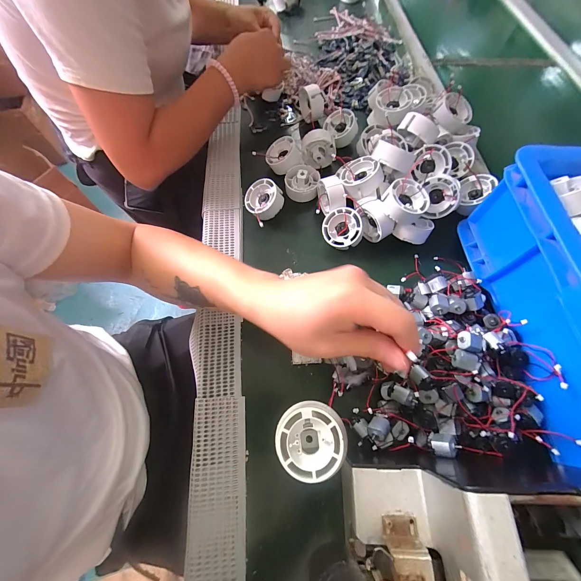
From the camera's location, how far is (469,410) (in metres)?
0.27

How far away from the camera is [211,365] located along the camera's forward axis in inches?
13.26

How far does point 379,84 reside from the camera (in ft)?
1.53

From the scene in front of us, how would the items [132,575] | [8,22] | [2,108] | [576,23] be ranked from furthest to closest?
[2,108]
[576,23]
[132,575]
[8,22]

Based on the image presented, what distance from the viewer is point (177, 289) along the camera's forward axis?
0.973ft

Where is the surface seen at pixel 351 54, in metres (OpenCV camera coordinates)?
(0.125, -0.487, 0.556)

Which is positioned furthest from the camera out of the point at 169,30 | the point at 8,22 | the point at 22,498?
the point at 169,30

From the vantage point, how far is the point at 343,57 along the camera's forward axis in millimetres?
562

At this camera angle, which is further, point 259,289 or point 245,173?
point 245,173

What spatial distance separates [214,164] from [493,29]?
1392mm

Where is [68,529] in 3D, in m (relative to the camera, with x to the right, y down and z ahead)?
(-0.212, 0.227, 0.257)

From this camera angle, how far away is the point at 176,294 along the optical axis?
11.92 inches

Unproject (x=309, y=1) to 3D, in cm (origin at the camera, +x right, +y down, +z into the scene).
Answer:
(4.6, -70.9, 66.1)

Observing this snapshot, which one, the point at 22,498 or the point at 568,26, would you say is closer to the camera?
the point at 22,498

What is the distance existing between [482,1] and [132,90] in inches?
52.22

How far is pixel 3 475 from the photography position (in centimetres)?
20.0

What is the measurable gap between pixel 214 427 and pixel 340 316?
0.21 metres

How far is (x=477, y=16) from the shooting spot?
3.330 feet

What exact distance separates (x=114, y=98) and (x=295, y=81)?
33.0 centimetres

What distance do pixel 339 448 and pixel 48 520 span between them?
26.5 cm

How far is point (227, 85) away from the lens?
1.414ft

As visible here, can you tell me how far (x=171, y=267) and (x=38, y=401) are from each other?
0.526 feet

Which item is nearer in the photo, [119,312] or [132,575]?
[132,575]
